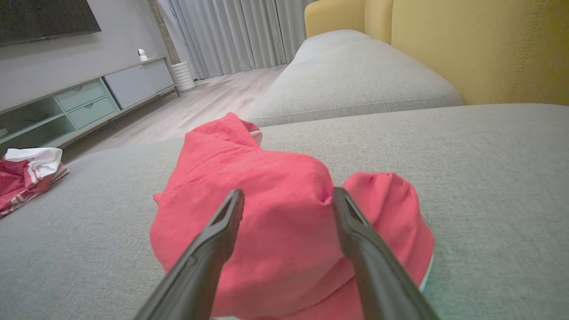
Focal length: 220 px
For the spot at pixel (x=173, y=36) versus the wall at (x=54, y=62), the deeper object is the spot at pixel (x=173, y=36).
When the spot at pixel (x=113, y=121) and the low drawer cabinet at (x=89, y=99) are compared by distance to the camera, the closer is the low drawer cabinet at (x=89, y=99).
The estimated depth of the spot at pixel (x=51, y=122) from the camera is 1.6 metres.
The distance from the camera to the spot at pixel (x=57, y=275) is 0.2 metres.
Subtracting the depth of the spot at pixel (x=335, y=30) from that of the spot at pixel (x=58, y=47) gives -0.6 metres.
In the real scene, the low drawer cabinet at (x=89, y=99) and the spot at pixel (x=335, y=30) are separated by 2.5 metres, point to point.
